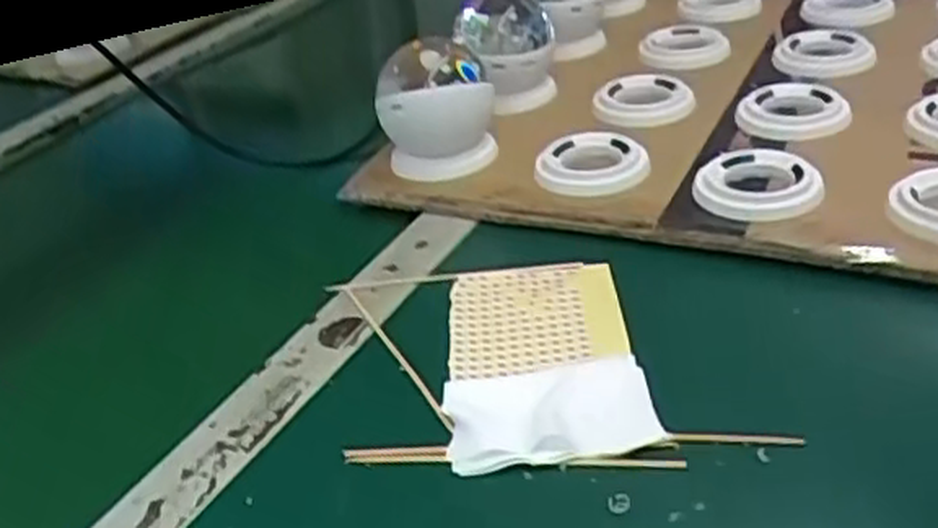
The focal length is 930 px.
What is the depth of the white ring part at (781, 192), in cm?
54.0
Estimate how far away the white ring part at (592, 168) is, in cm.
59.6
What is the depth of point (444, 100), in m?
0.599
